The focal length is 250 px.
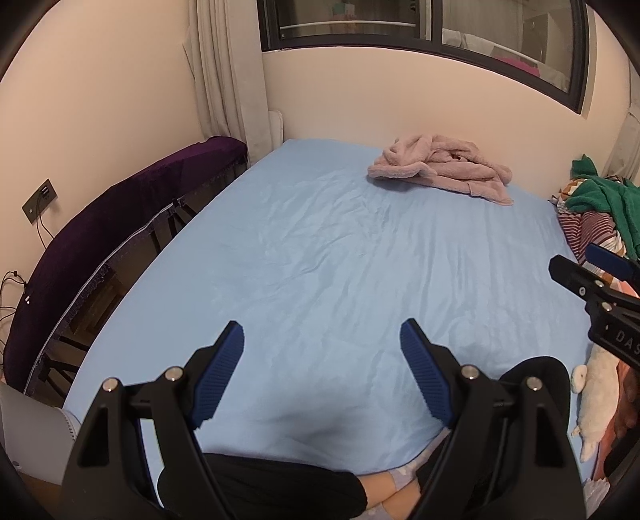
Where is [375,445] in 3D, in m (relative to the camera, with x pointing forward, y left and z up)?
(0.323, -0.090, -0.316)

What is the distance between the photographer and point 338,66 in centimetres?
82.7

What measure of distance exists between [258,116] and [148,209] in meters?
0.662

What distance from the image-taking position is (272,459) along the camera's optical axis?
12.22 inches

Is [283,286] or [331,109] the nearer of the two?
[283,286]

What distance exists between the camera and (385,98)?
0.864 metres

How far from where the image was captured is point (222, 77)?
2.765 feet

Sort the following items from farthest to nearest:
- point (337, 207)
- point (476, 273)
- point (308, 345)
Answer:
point (337, 207), point (476, 273), point (308, 345)

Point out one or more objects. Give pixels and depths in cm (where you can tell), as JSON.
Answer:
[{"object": "pink fluffy robe", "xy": [444, 168], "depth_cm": 76.7}, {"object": "purple-covered bench", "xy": [100, 224]}, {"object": "white plush toy", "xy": [596, 396]}, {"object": "light blue sheet", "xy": [340, 260], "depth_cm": 59.0}]

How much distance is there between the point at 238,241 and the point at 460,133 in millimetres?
969

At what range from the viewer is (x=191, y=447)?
1.77 inches

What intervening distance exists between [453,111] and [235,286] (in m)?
1.033

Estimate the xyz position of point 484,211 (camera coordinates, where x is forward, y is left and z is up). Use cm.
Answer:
(69.7, -55.5, 16.5)

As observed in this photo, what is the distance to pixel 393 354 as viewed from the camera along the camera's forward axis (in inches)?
16.95

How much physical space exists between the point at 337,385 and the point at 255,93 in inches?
45.88

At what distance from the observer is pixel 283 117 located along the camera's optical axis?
1.106 meters

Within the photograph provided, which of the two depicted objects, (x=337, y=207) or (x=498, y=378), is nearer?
(x=498, y=378)

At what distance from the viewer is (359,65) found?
2.610 feet
